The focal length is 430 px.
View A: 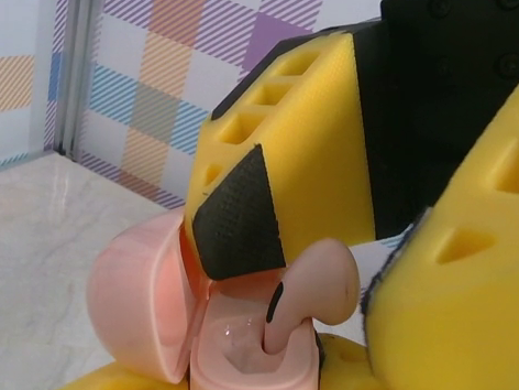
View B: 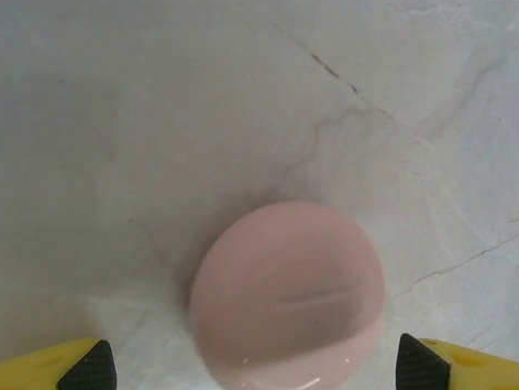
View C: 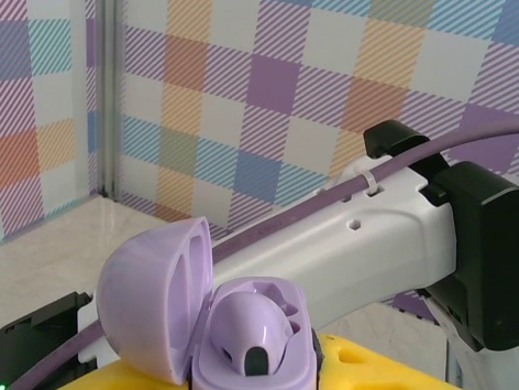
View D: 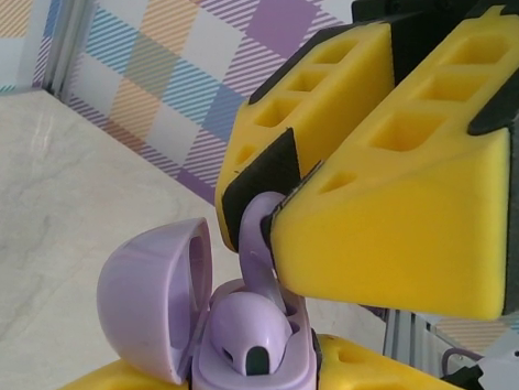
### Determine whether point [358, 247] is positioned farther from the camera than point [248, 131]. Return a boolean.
false

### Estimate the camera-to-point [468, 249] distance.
0.069 metres

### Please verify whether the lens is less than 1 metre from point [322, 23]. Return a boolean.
true

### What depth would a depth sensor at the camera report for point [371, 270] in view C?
0.202 metres

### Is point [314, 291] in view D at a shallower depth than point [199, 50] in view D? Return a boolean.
true

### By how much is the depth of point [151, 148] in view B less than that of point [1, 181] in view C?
0.617 metres

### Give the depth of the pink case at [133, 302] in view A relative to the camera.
0.059 metres

